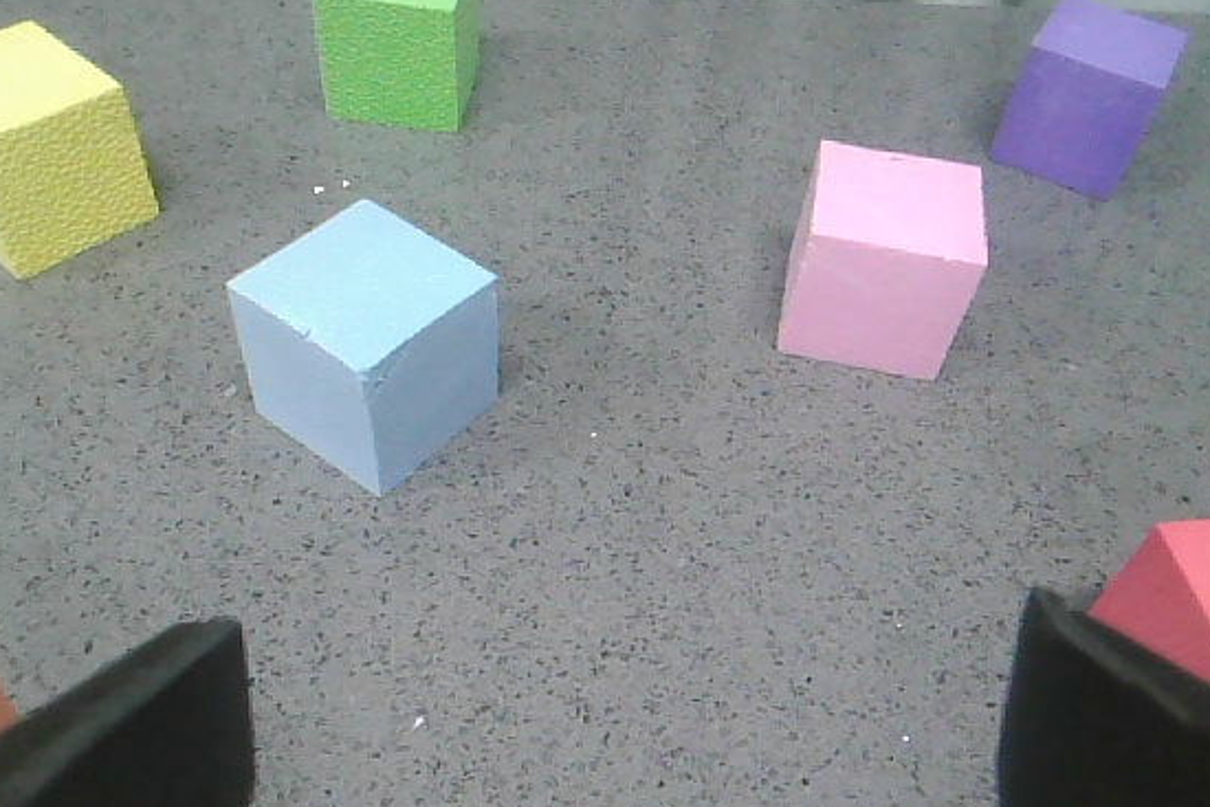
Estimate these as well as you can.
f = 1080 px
If you measured from the camera, would the purple cube located at column 1101, row 64 or the yellow cube located at column 31, row 148 be closer?

The yellow cube.

How wide does the purple cube located at column 1101, row 64 measure (centimetres)?

~5.8 centimeters.

